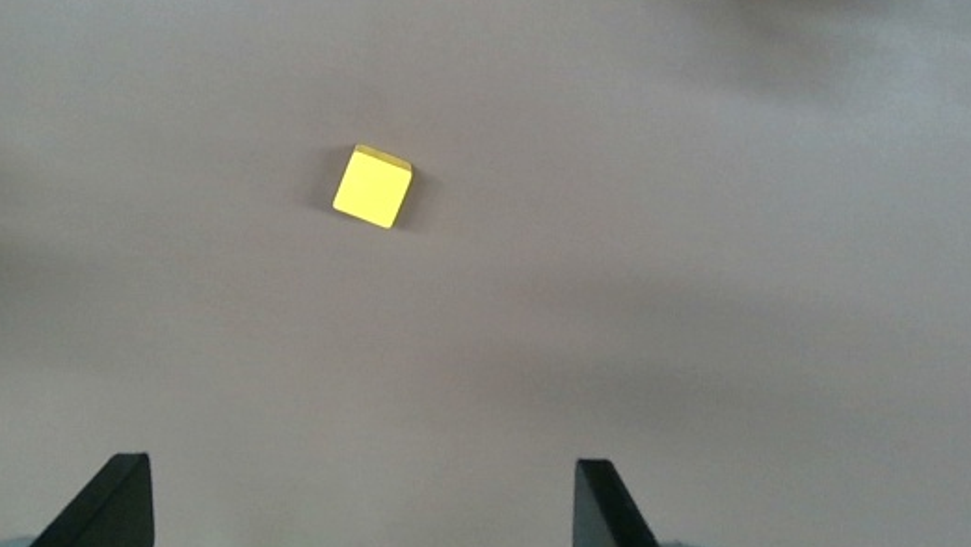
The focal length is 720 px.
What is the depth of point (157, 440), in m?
0.672
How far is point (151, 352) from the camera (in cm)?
65.2
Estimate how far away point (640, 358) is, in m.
0.655
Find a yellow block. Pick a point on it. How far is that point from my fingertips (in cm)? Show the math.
Where the fingertips would meet: pixel (370, 477), depth ≈ 16.4 cm
Yellow block: pixel (372, 188), depth ≈ 56.8 cm
Forward = object depth - fingertip depth = 56.8 - 16.4 = 40.4 cm
Right of the fingertips ≈ -2.4 cm
Down from the fingertips ≈ -8.0 cm
Straight-line distance = sqrt(forward^2 + right^2 + down^2) = sqrt(40.4^2 + (-2.4)^2 + (-8.0)^2) = 41.3 cm
